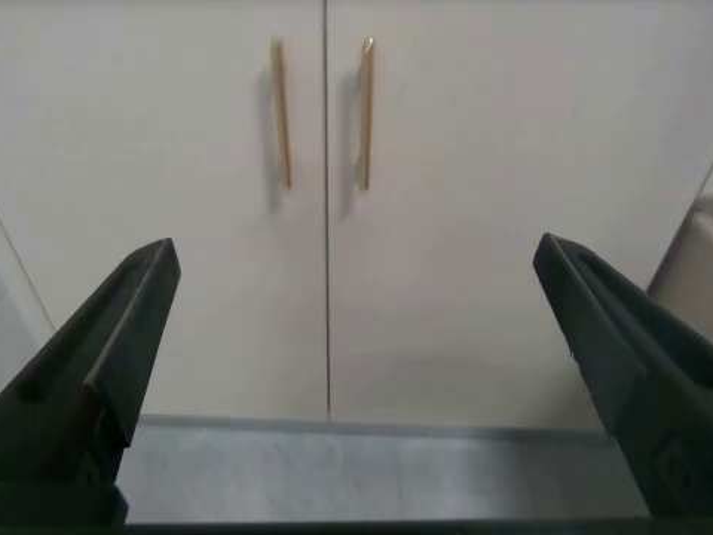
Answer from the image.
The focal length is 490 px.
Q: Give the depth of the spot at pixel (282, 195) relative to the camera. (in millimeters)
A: The camera is separated from the spot at pixel (282, 195) by 536 millimeters.
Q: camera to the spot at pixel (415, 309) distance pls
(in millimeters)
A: Looking through the camera, the spot at pixel (415, 309) is about 642 millimeters away.
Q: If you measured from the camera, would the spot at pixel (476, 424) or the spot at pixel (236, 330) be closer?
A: Between the spot at pixel (476, 424) and the spot at pixel (236, 330), the one that comes first in depth is the spot at pixel (236, 330).
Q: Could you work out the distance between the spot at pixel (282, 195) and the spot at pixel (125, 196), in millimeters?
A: The spot at pixel (282, 195) and the spot at pixel (125, 196) sit about 180 millimeters from each other.
